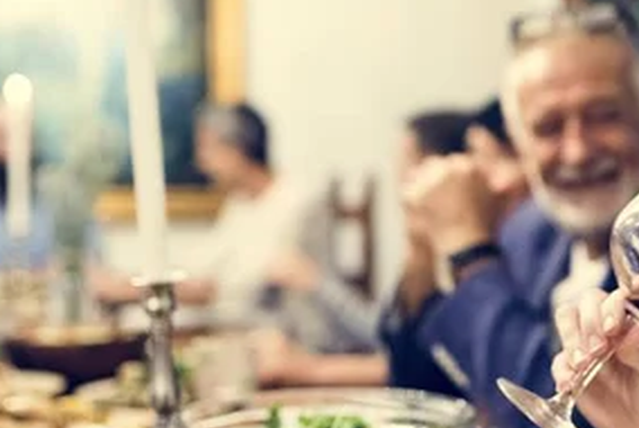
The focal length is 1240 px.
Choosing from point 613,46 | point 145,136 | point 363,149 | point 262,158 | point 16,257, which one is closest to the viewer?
point 145,136

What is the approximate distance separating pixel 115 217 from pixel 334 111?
1.05 metres

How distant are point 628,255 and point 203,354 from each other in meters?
1.14

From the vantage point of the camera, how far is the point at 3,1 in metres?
5.02

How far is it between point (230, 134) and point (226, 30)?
77 cm

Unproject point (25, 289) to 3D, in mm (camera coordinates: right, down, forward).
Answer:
(-678, 176, 2980)

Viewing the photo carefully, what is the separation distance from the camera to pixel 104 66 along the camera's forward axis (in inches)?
202

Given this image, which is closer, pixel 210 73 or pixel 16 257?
pixel 16 257

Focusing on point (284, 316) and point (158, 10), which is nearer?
point (284, 316)

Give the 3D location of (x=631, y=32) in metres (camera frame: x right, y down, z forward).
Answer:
(0.50, -0.29, 1.97)

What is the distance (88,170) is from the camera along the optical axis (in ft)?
16.5

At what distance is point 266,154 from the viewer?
4684mm

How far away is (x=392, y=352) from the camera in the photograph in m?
2.12

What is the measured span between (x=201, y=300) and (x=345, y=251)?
5.58ft

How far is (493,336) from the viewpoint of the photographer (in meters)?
1.66

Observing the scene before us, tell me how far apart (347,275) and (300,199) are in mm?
948

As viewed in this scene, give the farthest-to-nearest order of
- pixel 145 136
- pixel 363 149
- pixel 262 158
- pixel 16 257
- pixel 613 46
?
pixel 363 149 > pixel 262 158 > pixel 16 257 > pixel 613 46 > pixel 145 136

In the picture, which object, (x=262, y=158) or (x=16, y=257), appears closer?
(x=16, y=257)

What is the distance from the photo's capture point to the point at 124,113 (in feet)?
17.0

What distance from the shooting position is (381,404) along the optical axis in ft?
4.55

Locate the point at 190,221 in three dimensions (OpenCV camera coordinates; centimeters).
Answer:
(-53, 3, 524)

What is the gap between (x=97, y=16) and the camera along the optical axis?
201 inches

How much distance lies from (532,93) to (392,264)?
360cm
